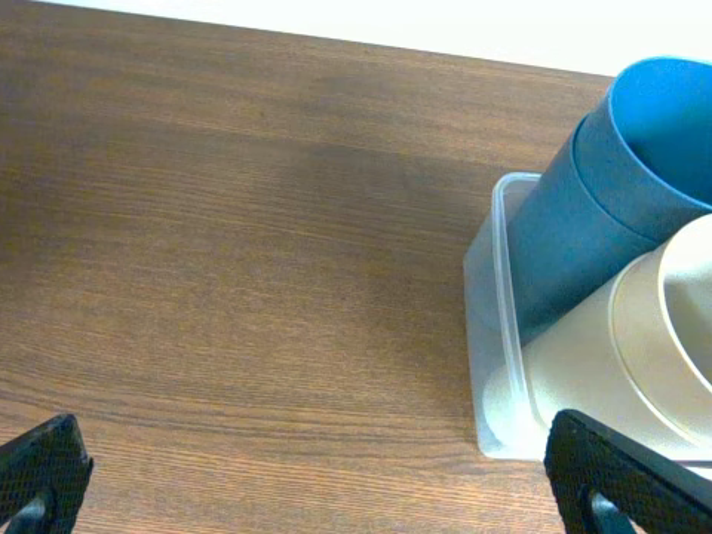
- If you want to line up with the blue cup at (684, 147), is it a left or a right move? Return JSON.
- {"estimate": "right"}
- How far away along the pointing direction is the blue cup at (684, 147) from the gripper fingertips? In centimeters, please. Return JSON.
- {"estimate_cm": 19.7}
